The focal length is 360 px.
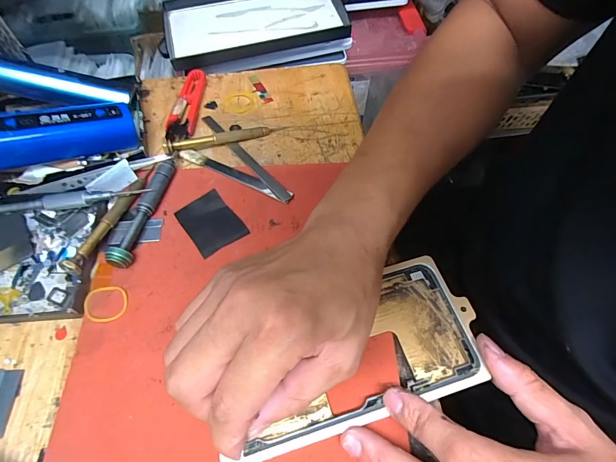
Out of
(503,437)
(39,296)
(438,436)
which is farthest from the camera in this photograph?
(39,296)

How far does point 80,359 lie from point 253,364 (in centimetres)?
13.6

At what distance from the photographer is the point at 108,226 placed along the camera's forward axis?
0.861ft

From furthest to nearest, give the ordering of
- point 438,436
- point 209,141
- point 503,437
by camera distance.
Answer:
point 209,141, point 503,437, point 438,436

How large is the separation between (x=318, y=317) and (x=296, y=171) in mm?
164

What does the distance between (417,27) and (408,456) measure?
474 mm

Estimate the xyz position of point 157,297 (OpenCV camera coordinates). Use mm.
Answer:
(-104, 46, 247)

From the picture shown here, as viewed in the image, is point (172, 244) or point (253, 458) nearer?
point (253, 458)

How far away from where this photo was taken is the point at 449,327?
0.232 meters

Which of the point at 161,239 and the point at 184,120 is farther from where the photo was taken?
the point at 184,120

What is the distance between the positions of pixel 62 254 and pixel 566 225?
0.370 metres

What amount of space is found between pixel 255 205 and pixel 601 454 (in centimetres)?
25.5

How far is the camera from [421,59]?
28.2 cm

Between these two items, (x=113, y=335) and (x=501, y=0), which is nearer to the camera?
(x=113, y=335)

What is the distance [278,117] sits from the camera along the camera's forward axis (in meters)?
0.341

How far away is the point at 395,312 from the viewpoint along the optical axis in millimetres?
238

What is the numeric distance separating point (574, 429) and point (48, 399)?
303 mm

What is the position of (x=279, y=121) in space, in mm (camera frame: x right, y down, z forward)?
(-27, -104, 339)

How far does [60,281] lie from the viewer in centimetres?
25.4

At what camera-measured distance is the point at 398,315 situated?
23.7cm

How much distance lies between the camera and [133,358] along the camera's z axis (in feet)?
0.740

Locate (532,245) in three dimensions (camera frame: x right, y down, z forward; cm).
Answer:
(18.3, 1.1, 29.1)

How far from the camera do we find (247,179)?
296 mm
